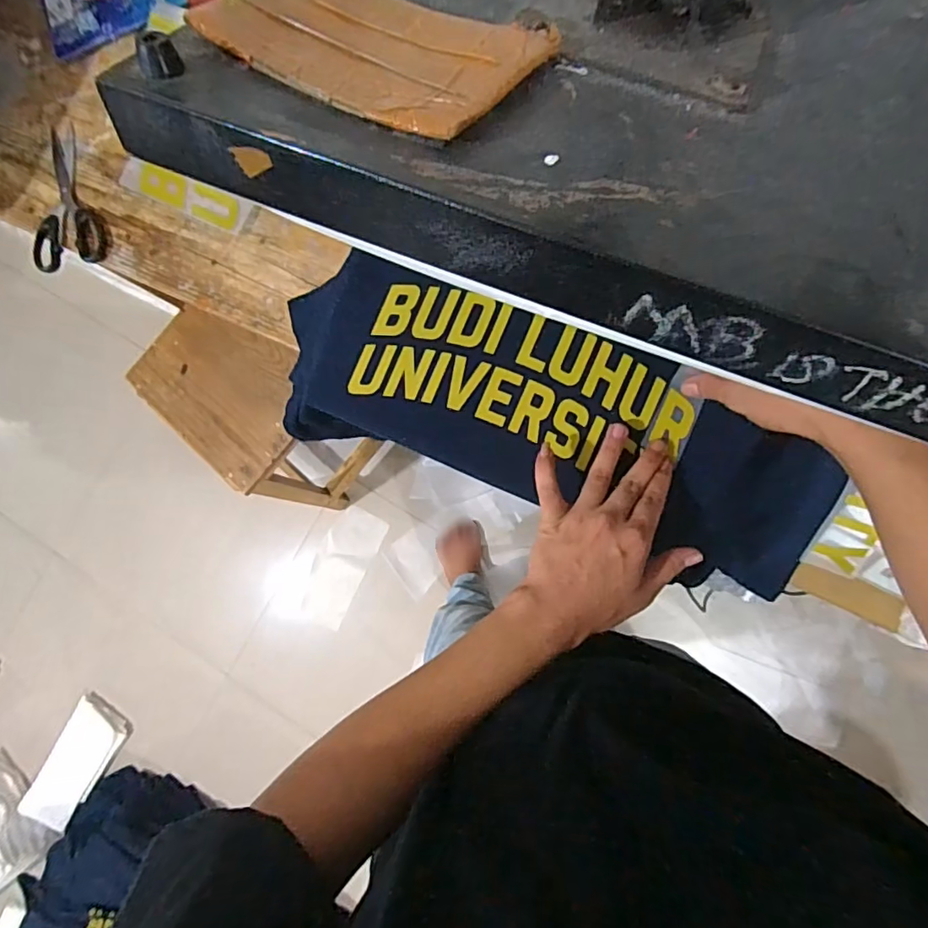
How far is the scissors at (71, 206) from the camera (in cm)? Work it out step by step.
Opposite edges: (71, 127), (48, 274)
Physical size parallel to the image plane ≈ 18.6 cm
Size in the image = √((71 - 48)² + (274 - 127)²) = 149 px
Focal length ≈ 550 px
Distance = focal length × physical size / size in the image = 550 × 18.6 / 149 = 68.7 cm
